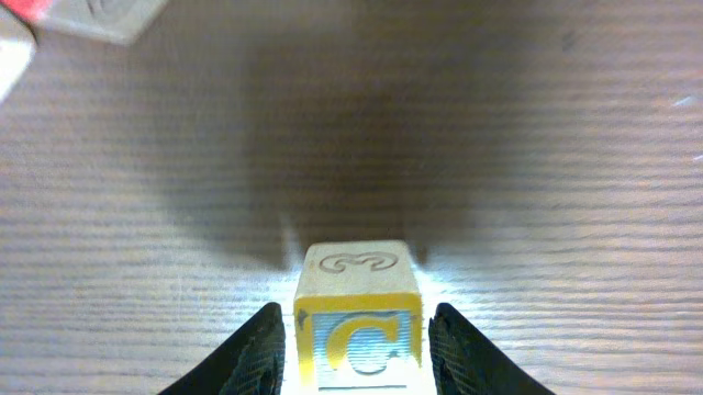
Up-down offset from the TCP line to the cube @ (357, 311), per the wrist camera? It's 0.6 inches up.
